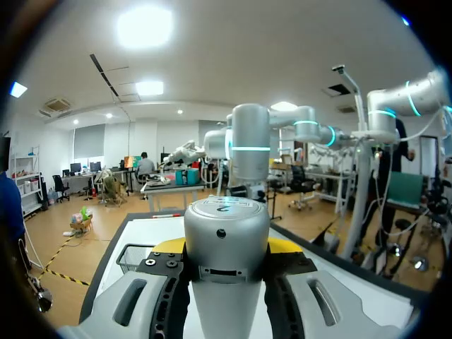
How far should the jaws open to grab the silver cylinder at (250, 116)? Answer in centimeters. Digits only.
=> 9.0
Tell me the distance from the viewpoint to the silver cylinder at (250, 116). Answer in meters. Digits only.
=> 0.331
